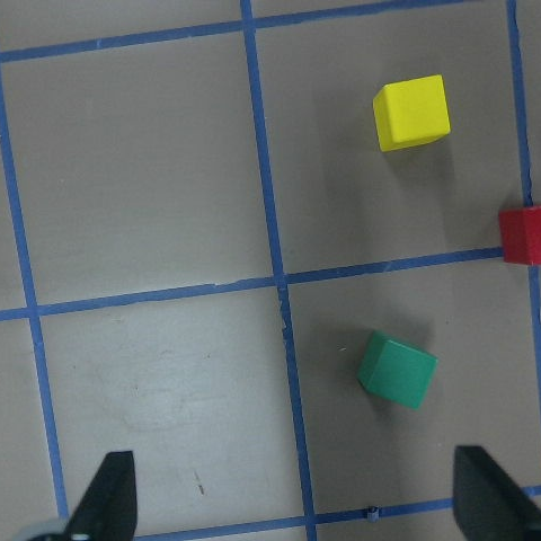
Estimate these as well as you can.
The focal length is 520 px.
- What's the distance from my viewpoint to the yellow cube seen at 410,107? In centimeters, please.
- 44.3 cm
- For a two-finger grasp, how wide is the green cube seen at 396,371? In centimeters, please.
- 5.9 cm
- How about the yellow cube seen at 410,107, does it exceed 5 cm across? Yes or no?
- Yes
